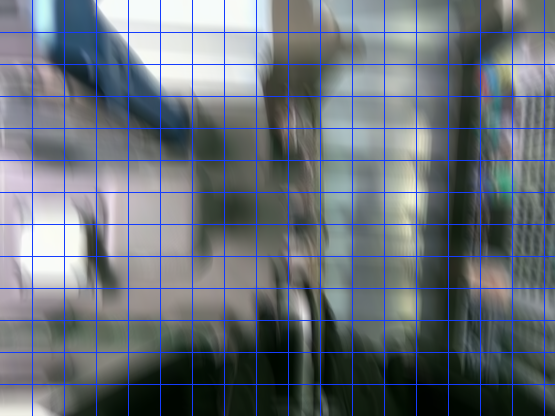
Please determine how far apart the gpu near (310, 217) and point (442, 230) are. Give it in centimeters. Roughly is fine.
16 centimeters.
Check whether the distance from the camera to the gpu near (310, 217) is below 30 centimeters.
Yep.
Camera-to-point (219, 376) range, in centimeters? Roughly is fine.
10 centimeters.
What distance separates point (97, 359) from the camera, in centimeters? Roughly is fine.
24 centimeters.
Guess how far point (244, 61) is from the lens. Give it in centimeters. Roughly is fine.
24 centimeters.
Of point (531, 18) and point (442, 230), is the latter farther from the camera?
Yep.
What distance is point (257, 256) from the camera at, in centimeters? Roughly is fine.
24 centimeters.
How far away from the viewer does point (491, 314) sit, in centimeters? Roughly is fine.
23 centimeters.
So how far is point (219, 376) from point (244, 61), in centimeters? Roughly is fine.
21 centimeters.
